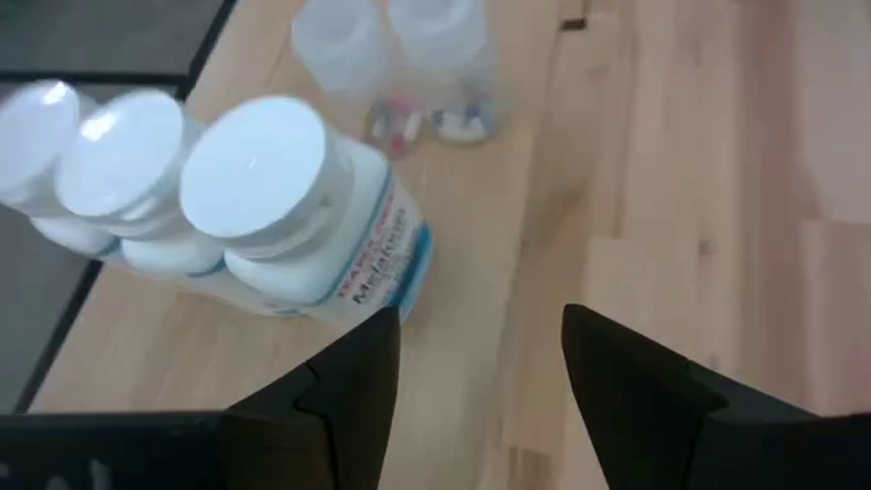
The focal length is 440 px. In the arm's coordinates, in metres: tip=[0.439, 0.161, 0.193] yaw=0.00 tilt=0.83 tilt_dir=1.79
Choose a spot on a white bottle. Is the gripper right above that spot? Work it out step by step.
White bottle: pixel (294, 195)
Spot straight below the gripper: (503, 365)
Error right in the picture ≈ -0.035 m
Error up in the picture ≈ 0.023 m
Picture right, in the arm's axes = (cos(yaw), sin(yaw)) = (cos(0.00), sin(0.00)) = (1.000, 0.000)
Picture up, in the arm's axes = (-sin(yaw), cos(yaw)) = (0.000, 1.000)
Move = error right × picture right + error up × picture up = -0.035 × (1.000, 0.000) + 0.023 × (0.000, 1.000) = (-0.035, 0.023) m
Goal = tip + move = (0.439, 0.161) + (-0.035, 0.023) = (0.404, 0.184) m
Length of the move = √((-0.035)² + 0.023²) = 0.042 m
Lined up (within 0.02 m)? 0.042 ≥ 0.02, so no
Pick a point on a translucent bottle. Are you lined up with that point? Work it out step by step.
Translucent bottle: pixel (336, 33)
Spot straight below the gripper: (503, 365)
Error right in the picture ≈ -0.044 m
Error up in the picture ≈ 0.108 m
Picture right, in the arm's axes = (cos(yaw), sin(yaw)) = (cos(0.00), sin(0.00)) = (1.000, 0.000)
Picture up, in the arm's axes = (-sin(yaw), cos(yaw)) = (0.000, 1.000)
Move = error right × picture right + error up × picture up = -0.044 × (1.000, 0.000) + 0.108 × (0.000, 1.000) = (-0.044, 0.108) m
Goal = tip + move = (0.439, 0.161) + (-0.044, 0.108) = (0.395, 0.269) m
Length of the move = √((-0.044)² + 0.108²) = 0.117 m
Lined up (within 0.02 m)? 0.117 ≥ 0.02, so no
